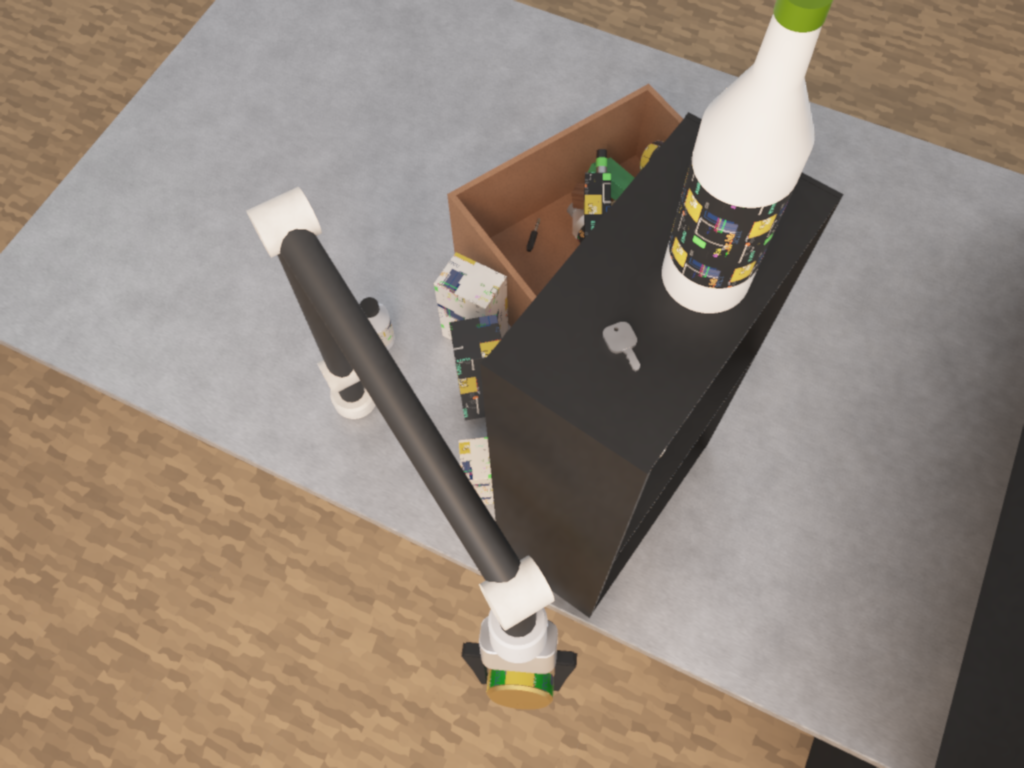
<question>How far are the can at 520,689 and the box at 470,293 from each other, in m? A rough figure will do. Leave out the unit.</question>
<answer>0.6</answer>
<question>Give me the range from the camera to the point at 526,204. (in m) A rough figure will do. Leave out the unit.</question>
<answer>1.5</answer>
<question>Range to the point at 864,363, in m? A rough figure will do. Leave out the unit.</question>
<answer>1.4</answer>
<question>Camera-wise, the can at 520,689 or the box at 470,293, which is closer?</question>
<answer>can</answer>
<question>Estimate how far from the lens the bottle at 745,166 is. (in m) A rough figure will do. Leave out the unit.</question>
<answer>0.6</answer>
